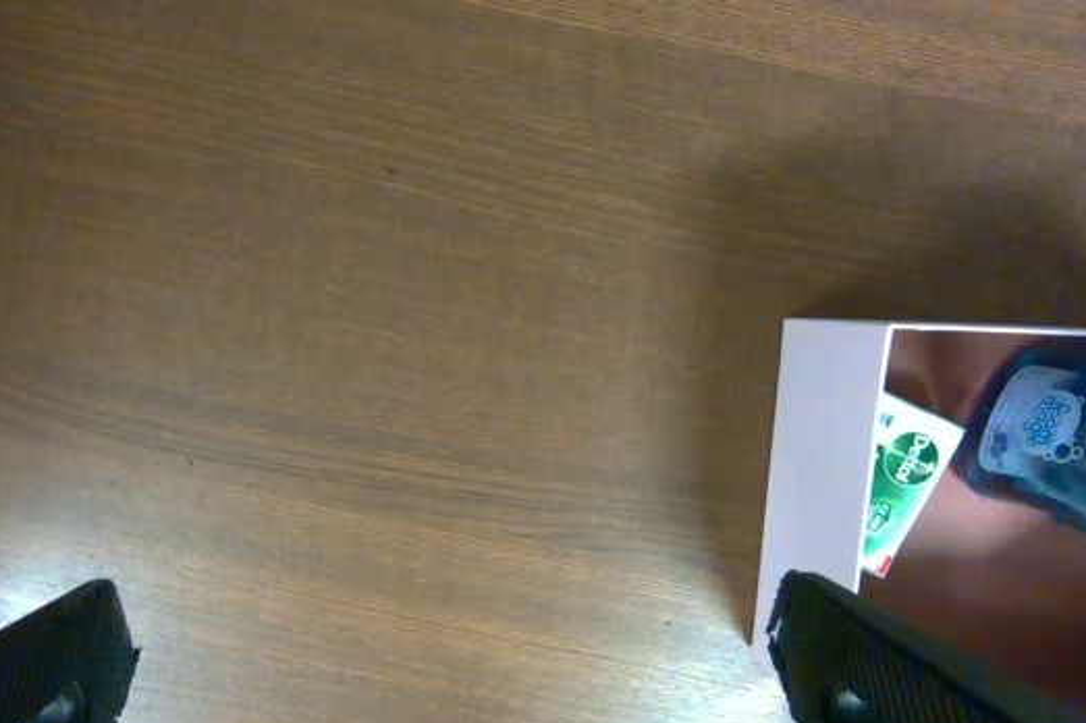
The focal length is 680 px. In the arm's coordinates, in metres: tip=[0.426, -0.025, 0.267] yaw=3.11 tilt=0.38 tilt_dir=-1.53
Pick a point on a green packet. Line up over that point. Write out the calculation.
Green packet: at (918, 437)
Spot straight below the gripper: (475, 397)
Gap right in the image ≈ 0.224 m
Gap up in the image ≈ -0.013 m
Image right, in the arm's axes = (cos(yaw), sin(yaw)) = (cos(3.11), sin(3.11)) = (-1.000, 0.032)
Image up, in the arm's axes = (-sin(yaw), cos(yaw)) = (-0.032, -1.000)
Move = gap right · image right + gap up · image up = 0.224 · (-1.000, 0.032) + (-0.013) · (-0.032, -1.000) = (-0.224, 0.020) m
New position = tip + move = (0.426, -0.025) + (-0.224, 0.020) = (0.202, -0.005) m
Distance to move = √((-0.224)² + 0.020²) = 0.225 m
Lined up before the move (within 0.02 m)? 0.225 ≥ 0.02, so no
